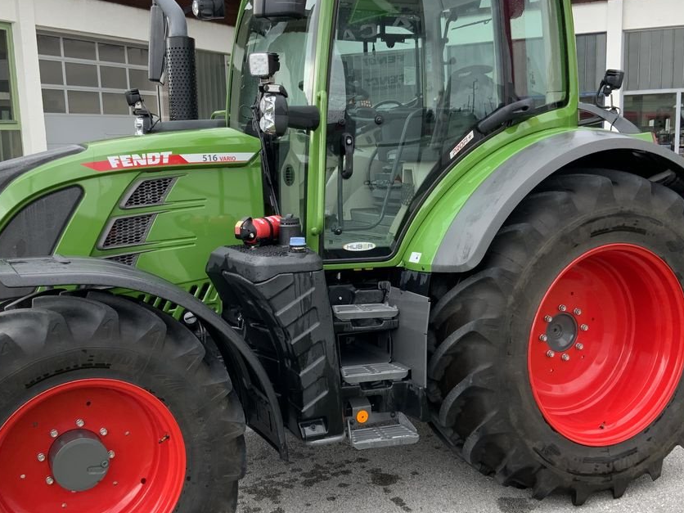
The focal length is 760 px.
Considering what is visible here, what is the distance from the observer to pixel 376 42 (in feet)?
10.2

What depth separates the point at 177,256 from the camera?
9.90 feet

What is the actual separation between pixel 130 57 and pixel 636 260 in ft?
34.2

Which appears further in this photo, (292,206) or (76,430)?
(292,206)

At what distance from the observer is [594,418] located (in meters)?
3.39

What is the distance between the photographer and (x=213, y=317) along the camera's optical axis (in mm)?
2611

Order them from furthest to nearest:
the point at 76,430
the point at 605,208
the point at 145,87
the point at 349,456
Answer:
the point at 145,87 > the point at 349,456 > the point at 605,208 > the point at 76,430

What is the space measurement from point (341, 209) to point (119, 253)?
2.98ft

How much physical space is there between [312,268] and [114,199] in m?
0.80

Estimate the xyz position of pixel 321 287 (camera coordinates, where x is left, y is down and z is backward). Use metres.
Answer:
(0.08, 0.12, -2.84)

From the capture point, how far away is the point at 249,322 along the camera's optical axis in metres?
2.99

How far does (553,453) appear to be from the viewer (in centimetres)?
308

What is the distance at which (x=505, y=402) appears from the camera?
9.71 feet

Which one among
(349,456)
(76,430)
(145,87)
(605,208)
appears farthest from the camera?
(145,87)

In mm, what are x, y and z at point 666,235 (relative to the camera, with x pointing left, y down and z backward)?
(-1374, -89, -3262)

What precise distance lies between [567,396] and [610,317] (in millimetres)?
435

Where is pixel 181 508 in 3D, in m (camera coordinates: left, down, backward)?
(0.54, 0.84, -2.50)

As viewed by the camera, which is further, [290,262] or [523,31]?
[523,31]

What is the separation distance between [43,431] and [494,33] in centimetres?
239

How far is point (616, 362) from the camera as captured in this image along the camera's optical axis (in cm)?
352

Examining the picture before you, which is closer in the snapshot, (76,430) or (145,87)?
(76,430)

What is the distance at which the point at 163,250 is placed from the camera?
9.80 feet

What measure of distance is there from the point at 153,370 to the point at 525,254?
1.48 metres
